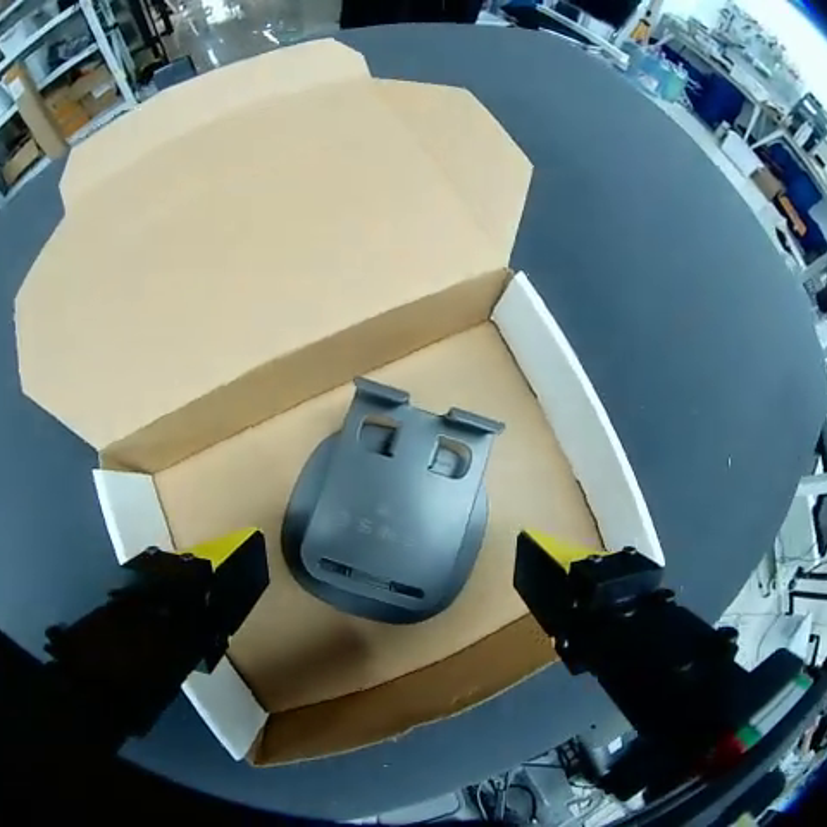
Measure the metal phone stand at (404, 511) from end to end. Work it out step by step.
Physical size ≈ 8.3 cm
Endpoints: (298, 477), (485, 537)
Size in the image = √((485 − 298)² + (537 − 477)²) = 196 px
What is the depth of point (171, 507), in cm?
14.5
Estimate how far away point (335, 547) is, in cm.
12.5
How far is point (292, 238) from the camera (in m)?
0.120
